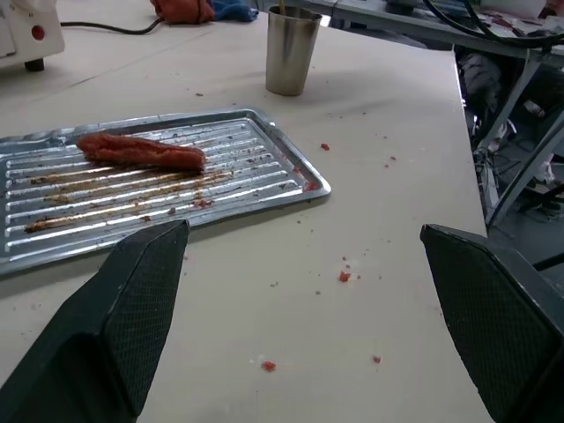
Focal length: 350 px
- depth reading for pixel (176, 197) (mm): 223
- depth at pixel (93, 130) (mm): 268
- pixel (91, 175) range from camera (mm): 231
